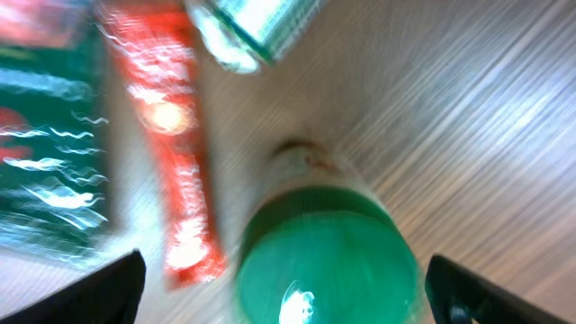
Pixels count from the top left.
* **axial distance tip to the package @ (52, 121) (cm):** 9.1
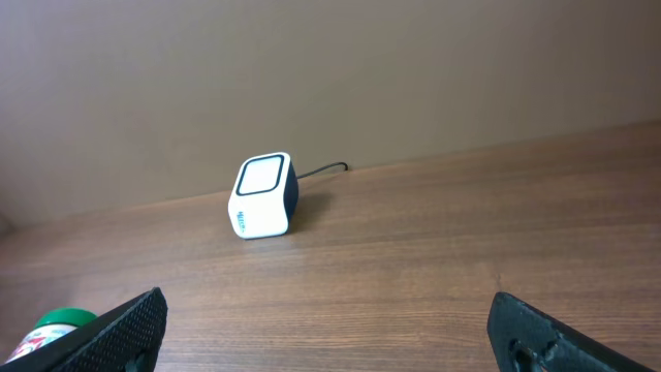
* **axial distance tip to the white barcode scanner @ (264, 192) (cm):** 36.9
